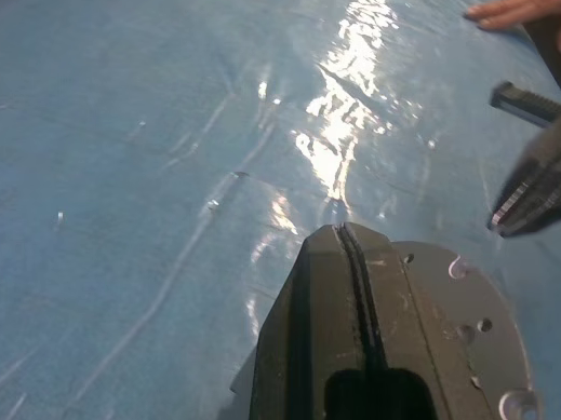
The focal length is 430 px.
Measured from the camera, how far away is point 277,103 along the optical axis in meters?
0.321

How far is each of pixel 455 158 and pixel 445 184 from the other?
1.42 inches

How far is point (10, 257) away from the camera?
19.4cm

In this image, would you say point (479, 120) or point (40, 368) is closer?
point (40, 368)

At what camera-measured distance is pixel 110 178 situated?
0.781 feet

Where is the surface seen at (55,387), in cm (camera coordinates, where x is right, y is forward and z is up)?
(-8.3, 16.1, -6.6)

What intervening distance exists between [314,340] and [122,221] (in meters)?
0.178

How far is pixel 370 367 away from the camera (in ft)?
0.203

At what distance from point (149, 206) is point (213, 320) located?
0.075 metres

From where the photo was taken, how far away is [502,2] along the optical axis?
0.524 metres

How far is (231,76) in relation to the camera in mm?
335

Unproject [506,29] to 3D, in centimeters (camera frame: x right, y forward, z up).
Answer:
(30.0, 54.8, 24.0)

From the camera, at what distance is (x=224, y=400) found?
0.169 metres

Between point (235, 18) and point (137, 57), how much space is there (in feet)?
0.399

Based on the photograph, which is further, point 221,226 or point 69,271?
point 221,226

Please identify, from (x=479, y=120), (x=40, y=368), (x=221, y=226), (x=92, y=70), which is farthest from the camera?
(x=479, y=120)

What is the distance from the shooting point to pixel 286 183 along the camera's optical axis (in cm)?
26.3

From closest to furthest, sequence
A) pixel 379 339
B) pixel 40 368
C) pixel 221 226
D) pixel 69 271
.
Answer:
pixel 379 339 → pixel 40 368 → pixel 69 271 → pixel 221 226

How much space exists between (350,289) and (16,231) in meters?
0.190

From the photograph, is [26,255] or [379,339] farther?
[26,255]

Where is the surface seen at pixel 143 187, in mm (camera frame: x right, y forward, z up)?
(-75, 238, 12)

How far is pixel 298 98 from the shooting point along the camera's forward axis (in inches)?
12.99

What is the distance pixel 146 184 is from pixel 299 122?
122 mm
